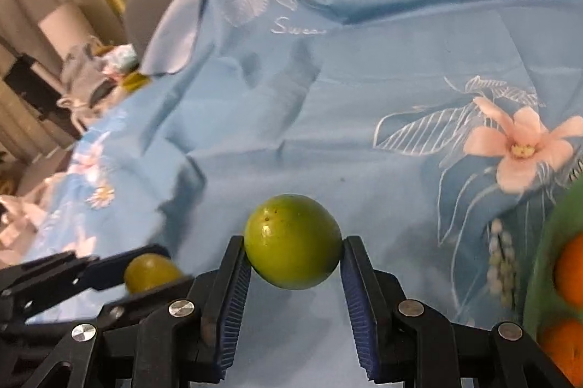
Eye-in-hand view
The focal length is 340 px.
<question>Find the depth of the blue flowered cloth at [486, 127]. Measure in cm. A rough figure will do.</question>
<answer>about 22 centimeters</answer>
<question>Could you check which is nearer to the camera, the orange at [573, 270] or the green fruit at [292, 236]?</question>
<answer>the green fruit</answer>
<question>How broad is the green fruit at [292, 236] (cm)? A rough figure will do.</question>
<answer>about 3 centimeters</answer>
